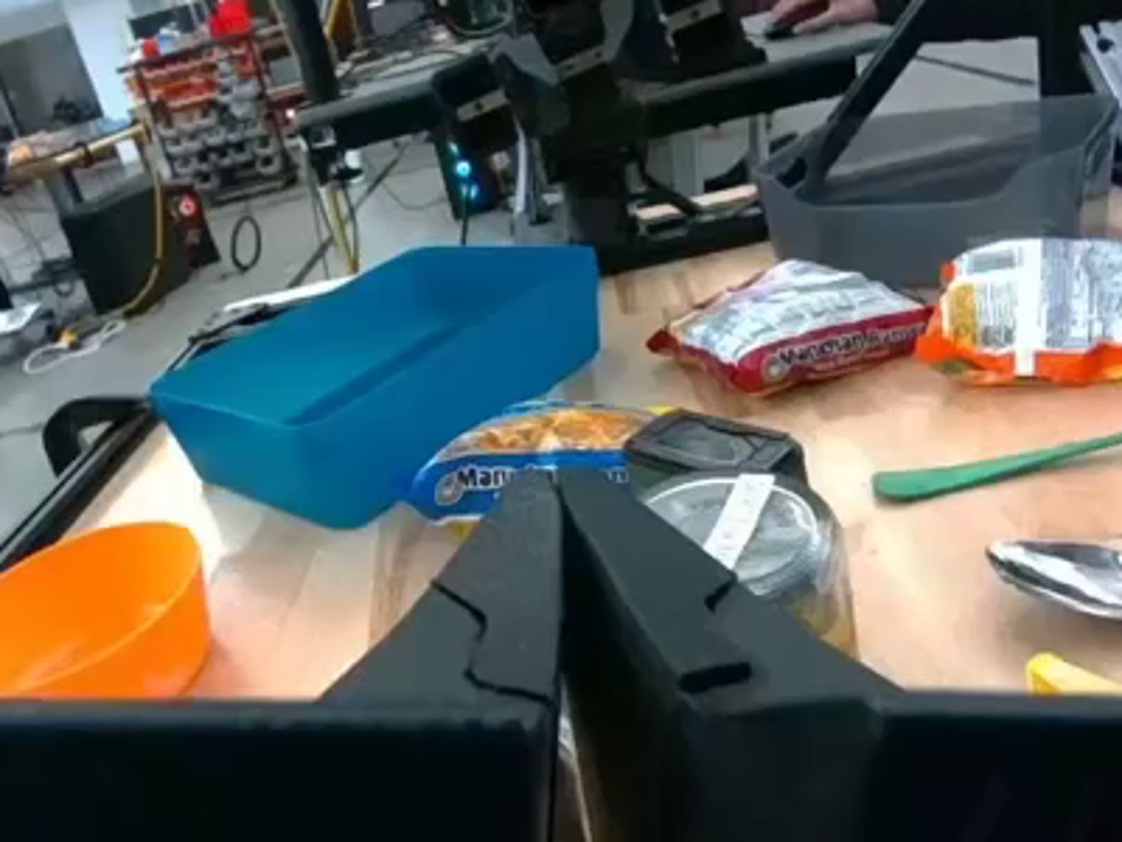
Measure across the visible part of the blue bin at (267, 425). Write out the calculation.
Real size: about 27.4 cm
Edges: (205, 479), (595, 281)
Apparent size = sqrt((595 - 205)^2 + (479 - 281)^2) = 437 px
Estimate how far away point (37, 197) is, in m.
5.115
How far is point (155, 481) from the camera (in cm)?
60.1
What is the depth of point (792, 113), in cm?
119.0
